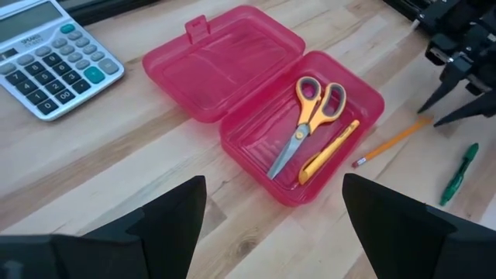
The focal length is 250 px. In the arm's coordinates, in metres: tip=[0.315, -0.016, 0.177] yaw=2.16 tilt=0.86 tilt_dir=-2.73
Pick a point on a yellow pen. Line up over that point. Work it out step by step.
Yellow pen: at (329, 149)
Spot straight below the gripper: (225, 240)
Offset right in the picture: about 0.131 m
Offset up in the picture: about 0.115 m
Picture right, in the arm's axes = (cos(yaw), sin(yaw)) = (cos(2.16), sin(2.16)) = (-0.556, 0.831)
Picture up, in the arm's axes = (-sin(yaw), cos(yaw)) = (-0.831, -0.556)
Move = offset right * picture right + offset up * picture up = 0.131 * (-0.556, 0.831) + 0.115 * (-0.831, -0.556) = (-0.168, 0.045) m
Target = tip + move = (0.315, -0.016) + (-0.168, 0.045) = (0.147, 0.029) m
Distance to move = sqrt((-0.168)^2 + 0.045^2) = 0.174 m
Already lined up (within 0.02 m)? 0.174 >= 0.02, so no
